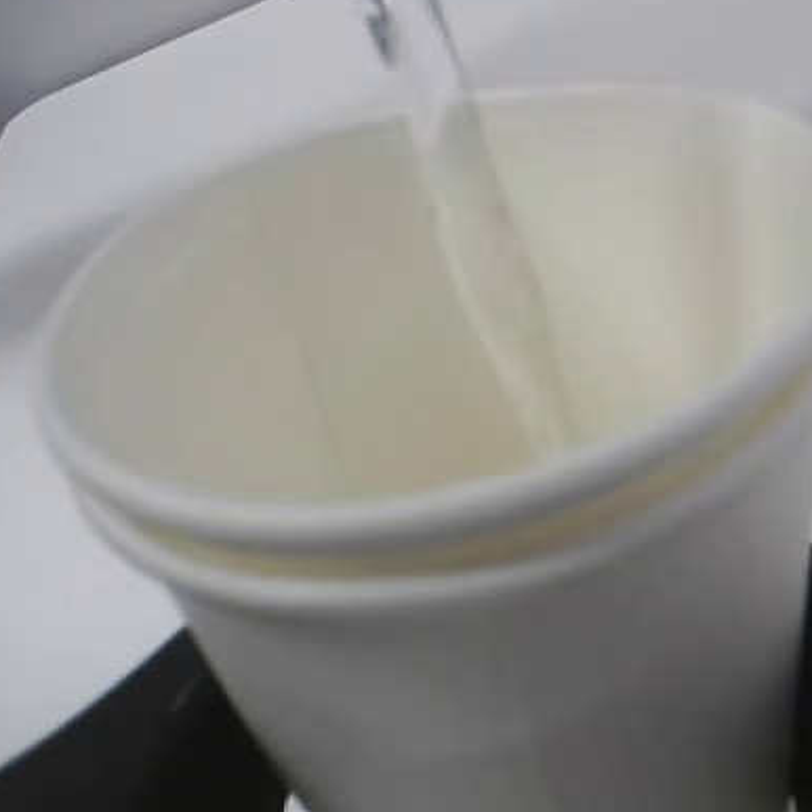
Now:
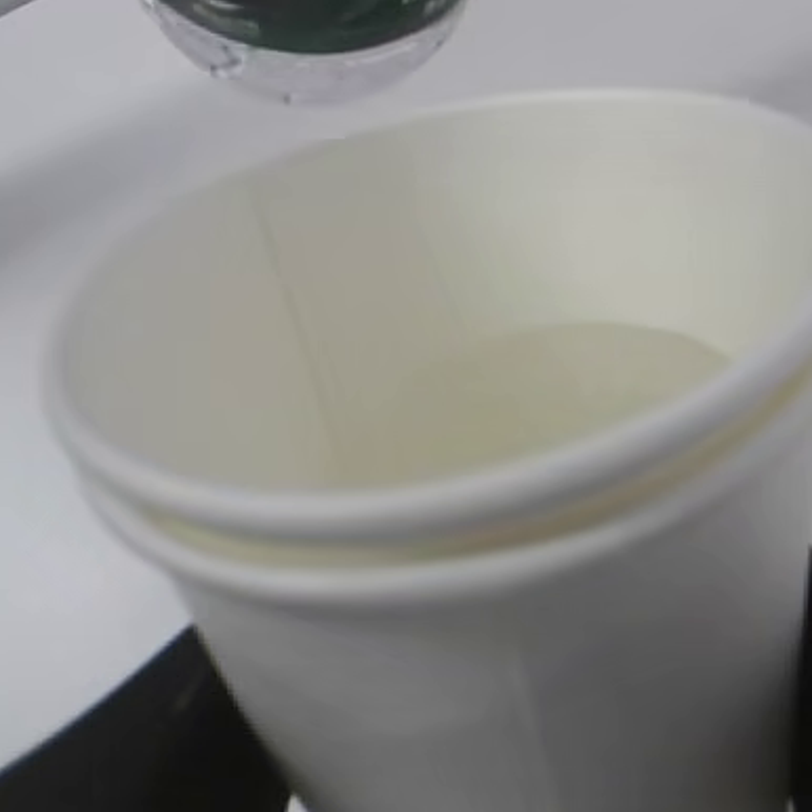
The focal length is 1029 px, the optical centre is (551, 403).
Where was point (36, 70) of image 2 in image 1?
[171, 107]
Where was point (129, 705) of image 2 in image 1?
on the gripper
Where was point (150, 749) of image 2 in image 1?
on the gripper
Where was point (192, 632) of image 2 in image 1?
on the gripper
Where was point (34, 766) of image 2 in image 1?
on the gripper
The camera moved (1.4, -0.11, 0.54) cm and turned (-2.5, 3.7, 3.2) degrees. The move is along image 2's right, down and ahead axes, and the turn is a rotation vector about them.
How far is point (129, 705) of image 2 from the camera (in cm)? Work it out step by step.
Match in image 1: it moves with the camera, so can't triangulate
Depth by eye ≈ 8.6 cm
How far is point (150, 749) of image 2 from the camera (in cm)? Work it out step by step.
Match in image 1: it moves with the camera, so can't triangulate
Depth by eye ≈ 8.0 cm
